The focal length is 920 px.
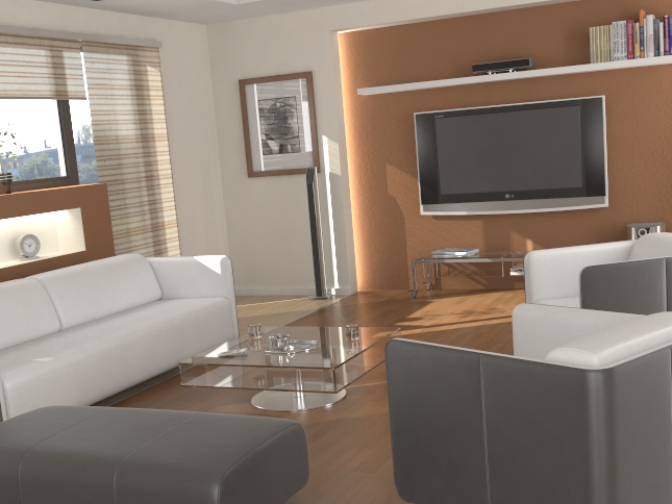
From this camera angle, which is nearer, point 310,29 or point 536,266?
point 536,266

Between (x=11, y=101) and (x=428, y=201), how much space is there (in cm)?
347

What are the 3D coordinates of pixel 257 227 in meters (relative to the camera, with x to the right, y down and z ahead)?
(-0.73, -0.23, 8.61)

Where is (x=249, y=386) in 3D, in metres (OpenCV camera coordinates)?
(-0.44, 0.69, 4.67)

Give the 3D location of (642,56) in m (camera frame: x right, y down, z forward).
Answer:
(2.33, -1.48, 7.09)

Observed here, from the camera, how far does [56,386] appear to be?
15.6 ft

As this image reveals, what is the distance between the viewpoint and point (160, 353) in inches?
220

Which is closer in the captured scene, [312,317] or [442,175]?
[312,317]

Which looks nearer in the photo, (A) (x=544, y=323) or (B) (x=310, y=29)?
(A) (x=544, y=323)

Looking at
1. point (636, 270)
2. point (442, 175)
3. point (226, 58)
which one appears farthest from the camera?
point (226, 58)

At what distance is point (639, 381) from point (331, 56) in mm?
5784

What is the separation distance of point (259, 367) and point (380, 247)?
3925mm

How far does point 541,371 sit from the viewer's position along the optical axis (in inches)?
110

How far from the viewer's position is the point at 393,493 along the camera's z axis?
11.7 feet

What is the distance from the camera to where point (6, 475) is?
3.38 m

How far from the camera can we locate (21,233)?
6557 mm

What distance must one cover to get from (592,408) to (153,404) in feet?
10.1

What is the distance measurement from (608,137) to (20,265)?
15.0 ft

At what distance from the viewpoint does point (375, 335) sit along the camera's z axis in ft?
16.6

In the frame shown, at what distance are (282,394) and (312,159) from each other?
3.55 metres

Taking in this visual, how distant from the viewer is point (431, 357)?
315 centimetres

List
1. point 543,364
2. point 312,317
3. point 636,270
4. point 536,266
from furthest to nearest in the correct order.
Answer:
point 312,317 > point 536,266 > point 636,270 > point 543,364

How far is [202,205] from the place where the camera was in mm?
8403
